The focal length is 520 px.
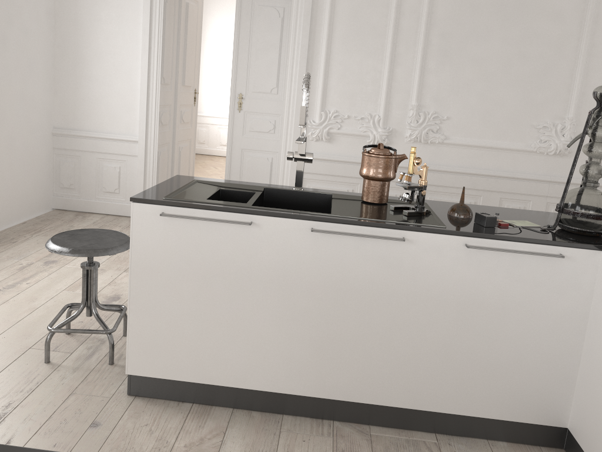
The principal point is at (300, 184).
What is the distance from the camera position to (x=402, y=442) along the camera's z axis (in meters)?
2.12

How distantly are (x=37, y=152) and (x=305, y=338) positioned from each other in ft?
12.5

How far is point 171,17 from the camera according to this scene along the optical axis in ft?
17.1

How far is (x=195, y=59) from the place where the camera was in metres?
5.97

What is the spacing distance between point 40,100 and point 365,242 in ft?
13.1

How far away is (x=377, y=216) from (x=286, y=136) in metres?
2.86

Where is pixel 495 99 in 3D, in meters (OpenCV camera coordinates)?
(1.79, -0.78, 4.78)

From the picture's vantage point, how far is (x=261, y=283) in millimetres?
2144

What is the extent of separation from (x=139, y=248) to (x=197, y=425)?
761 mm

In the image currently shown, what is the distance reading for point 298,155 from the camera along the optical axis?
2592 millimetres

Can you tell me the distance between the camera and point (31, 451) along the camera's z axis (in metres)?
0.66

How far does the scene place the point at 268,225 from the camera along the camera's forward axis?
210 centimetres

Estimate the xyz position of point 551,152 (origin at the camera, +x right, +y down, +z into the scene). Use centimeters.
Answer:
(231, -29, 480)

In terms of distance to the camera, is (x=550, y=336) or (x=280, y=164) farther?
(x=280, y=164)

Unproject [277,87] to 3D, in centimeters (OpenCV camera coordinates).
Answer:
(-24, -101, 548)

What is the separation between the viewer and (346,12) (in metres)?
4.75

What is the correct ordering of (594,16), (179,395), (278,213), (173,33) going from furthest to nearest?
(173,33) → (594,16) → (179,395) → (278,213)

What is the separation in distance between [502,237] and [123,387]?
1.76 metres

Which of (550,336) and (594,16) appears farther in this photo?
(594,16)

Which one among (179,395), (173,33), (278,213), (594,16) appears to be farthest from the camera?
(173,33)

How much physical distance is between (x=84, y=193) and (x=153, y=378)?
11.2 ft

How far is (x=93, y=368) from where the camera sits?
2.46 meters

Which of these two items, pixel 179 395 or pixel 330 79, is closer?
pixel 179 395
